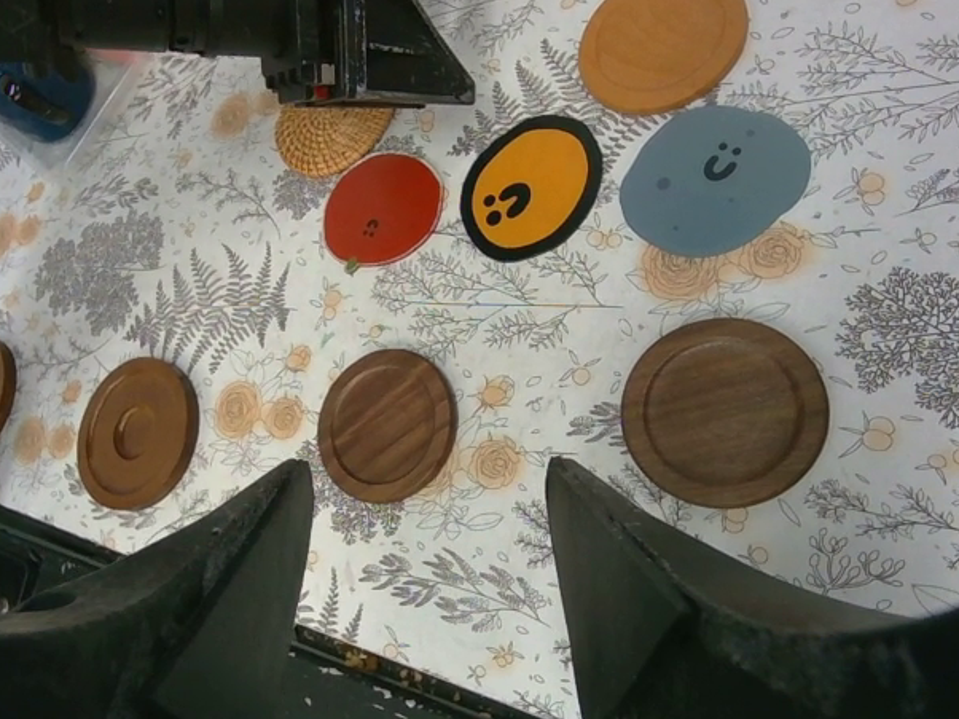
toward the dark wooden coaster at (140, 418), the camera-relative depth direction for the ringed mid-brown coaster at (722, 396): farther
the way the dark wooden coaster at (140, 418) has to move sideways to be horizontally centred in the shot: right.
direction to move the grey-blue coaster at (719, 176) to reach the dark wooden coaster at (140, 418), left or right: left
